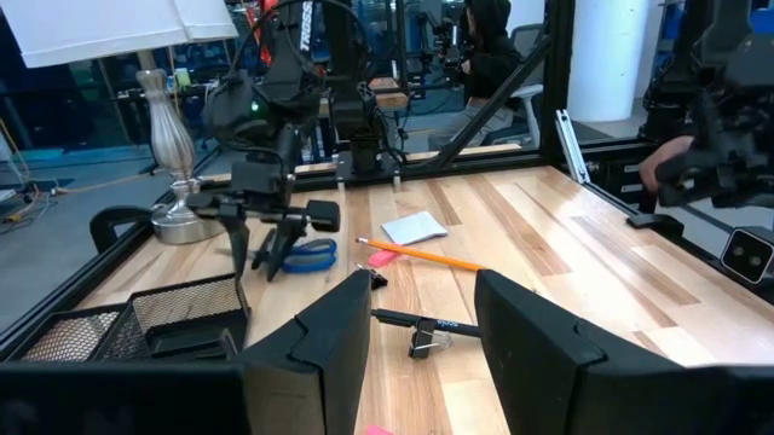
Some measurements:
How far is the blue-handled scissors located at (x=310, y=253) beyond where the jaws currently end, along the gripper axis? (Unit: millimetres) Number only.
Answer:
360
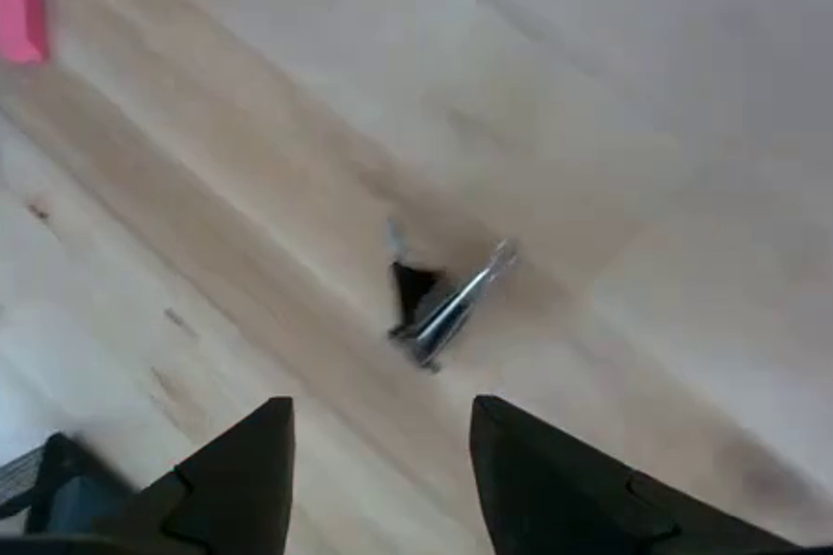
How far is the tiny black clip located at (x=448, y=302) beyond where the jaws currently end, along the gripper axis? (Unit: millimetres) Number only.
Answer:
41
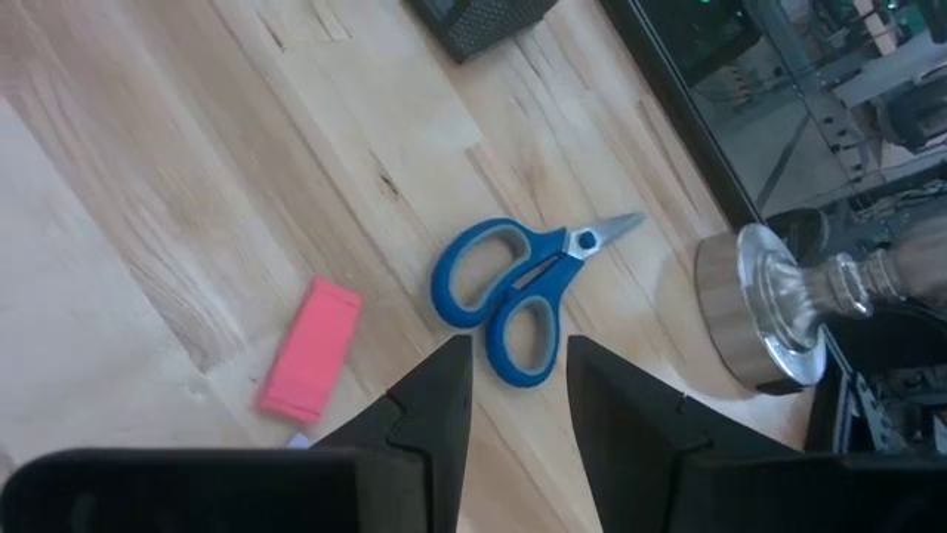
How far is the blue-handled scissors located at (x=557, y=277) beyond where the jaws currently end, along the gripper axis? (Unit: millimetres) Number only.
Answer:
131
